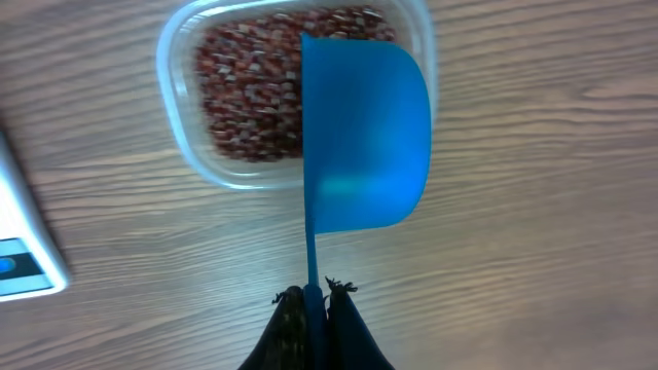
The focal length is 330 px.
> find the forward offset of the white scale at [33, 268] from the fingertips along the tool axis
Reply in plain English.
Looking down the gripper's axis, the fingertips are behind the white scale by 15 centimeters.
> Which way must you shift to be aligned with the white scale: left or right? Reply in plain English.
With respect to the fingers, the white scale is located on the left.
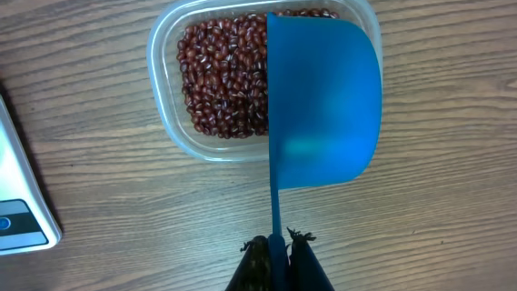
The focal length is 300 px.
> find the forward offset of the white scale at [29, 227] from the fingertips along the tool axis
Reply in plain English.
Looking down the gripper's axis, the fingertips are behind the white scale by 15 centimeters.
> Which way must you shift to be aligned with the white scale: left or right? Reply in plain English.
With respect to the fingers, the white scale is located on the left.
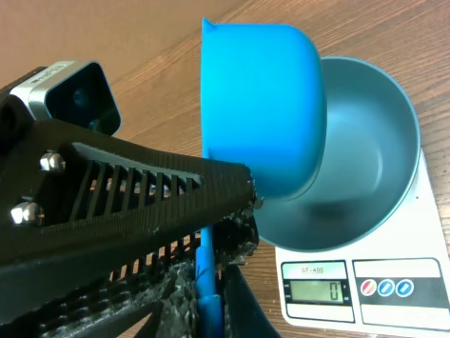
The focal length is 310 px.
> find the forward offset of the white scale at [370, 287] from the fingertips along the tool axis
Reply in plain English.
Looking down the gripper's axis, the fingertips are behind the white scale by 13 centimeters.
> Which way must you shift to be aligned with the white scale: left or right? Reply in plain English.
With respect to the fingers, the white scale is located on the right.
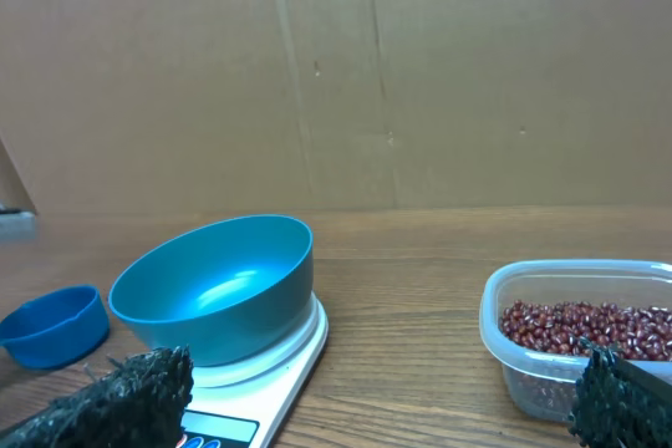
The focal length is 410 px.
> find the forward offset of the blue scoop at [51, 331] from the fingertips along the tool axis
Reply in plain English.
Looking down the gripper's axis, the fingertips are behind the blue scoop at [51, 331] by 23 centimeters.
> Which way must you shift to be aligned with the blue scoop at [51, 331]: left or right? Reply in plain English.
With respect to the fingers, the blue scoop at [51, 331] is located on the left.
